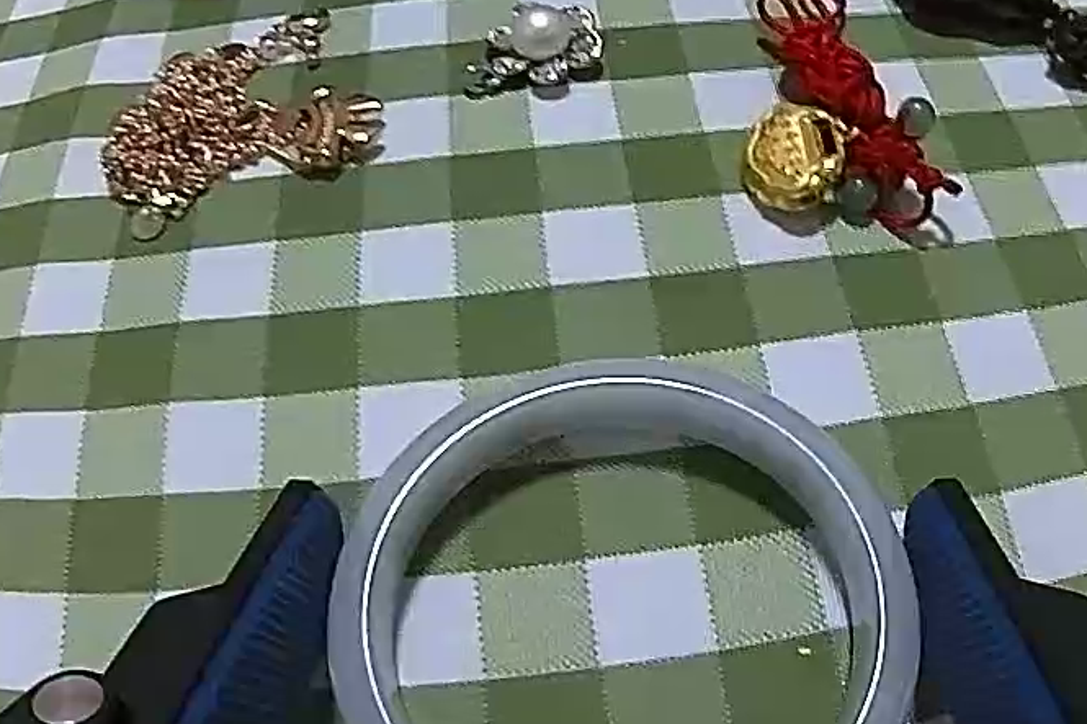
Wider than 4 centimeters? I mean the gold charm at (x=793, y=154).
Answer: no
